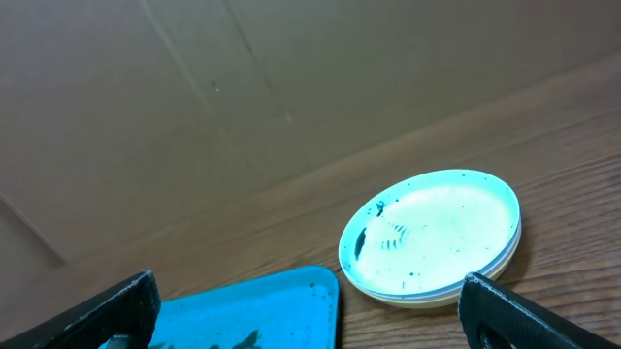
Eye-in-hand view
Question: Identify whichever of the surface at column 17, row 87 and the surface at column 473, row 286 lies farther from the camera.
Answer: surface at column 17, row 87

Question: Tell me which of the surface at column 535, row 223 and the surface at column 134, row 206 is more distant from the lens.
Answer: surface at column 134, row 206

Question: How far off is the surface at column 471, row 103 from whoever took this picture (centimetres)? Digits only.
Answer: 55.4

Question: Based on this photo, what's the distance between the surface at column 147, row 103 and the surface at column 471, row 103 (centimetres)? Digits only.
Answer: 62.3

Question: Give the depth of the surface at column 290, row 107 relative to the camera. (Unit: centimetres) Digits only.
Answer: 60.3

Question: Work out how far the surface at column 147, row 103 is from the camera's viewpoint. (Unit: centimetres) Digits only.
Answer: 63.9

